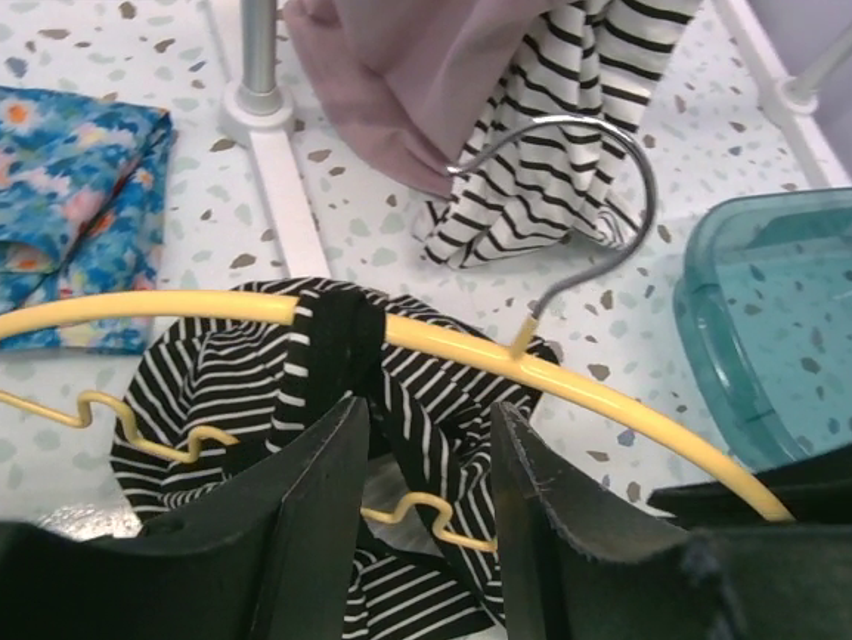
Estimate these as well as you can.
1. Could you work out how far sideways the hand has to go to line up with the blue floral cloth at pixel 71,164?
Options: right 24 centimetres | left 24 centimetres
left 24 centimetres
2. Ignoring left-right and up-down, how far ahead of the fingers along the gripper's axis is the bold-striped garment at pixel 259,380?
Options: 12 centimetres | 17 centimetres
12 centimetres
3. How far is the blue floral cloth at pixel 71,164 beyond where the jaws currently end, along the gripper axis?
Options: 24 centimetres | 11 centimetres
24 centimetres
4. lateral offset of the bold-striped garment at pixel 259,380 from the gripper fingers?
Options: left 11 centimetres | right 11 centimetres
left 11 centimetres
